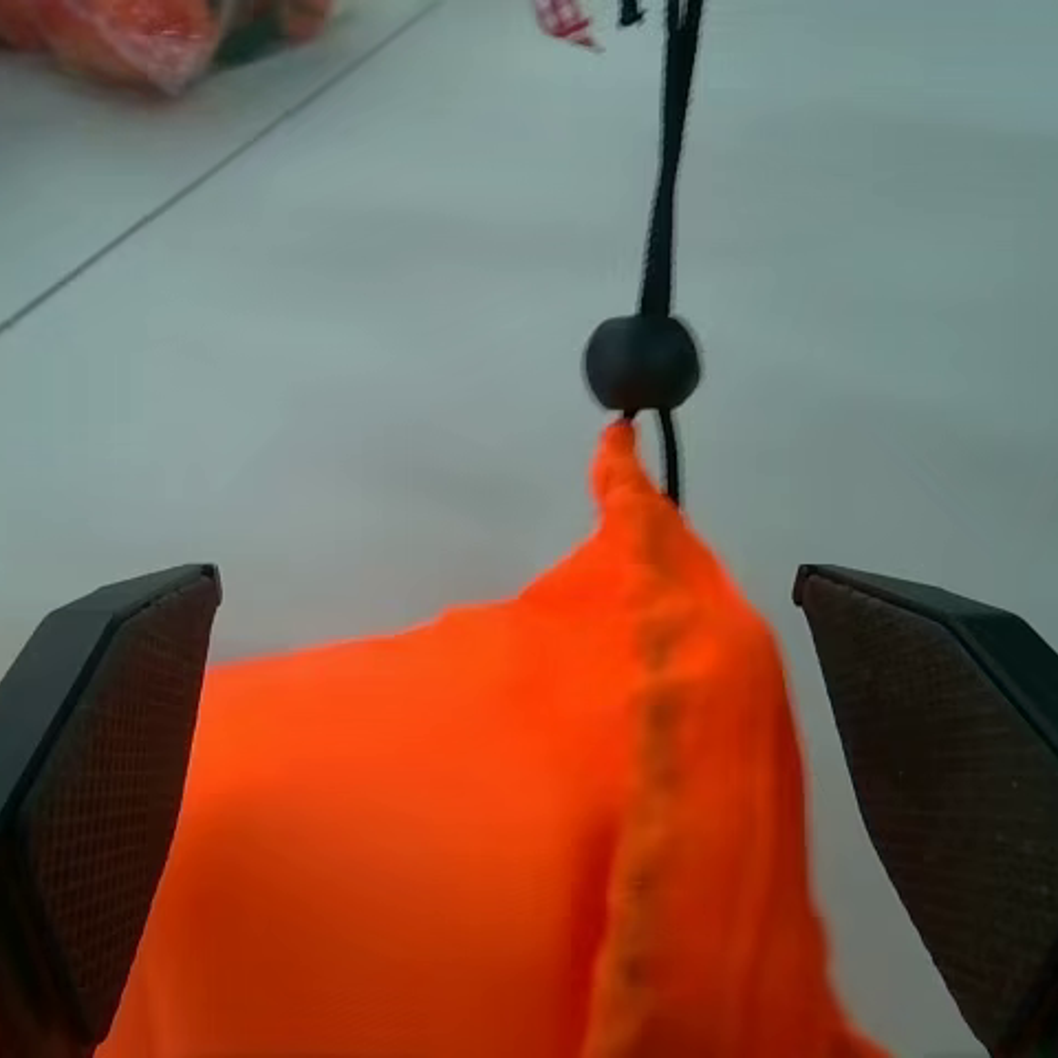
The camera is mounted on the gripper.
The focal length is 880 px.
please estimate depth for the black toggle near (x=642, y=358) Roughly 0.12 m.
